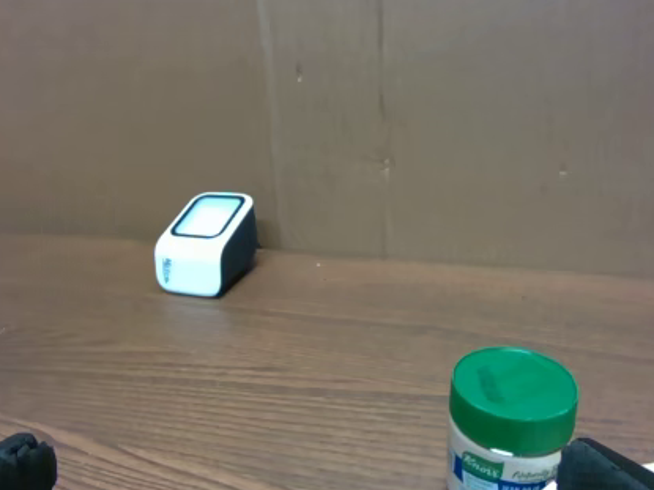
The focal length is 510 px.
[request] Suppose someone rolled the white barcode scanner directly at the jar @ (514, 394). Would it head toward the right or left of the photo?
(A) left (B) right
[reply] B
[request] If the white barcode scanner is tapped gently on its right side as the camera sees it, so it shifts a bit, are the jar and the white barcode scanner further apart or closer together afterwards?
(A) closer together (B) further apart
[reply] B
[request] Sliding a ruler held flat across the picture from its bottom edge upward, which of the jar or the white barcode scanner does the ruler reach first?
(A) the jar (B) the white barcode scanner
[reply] A
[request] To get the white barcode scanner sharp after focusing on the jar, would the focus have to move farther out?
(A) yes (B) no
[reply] A
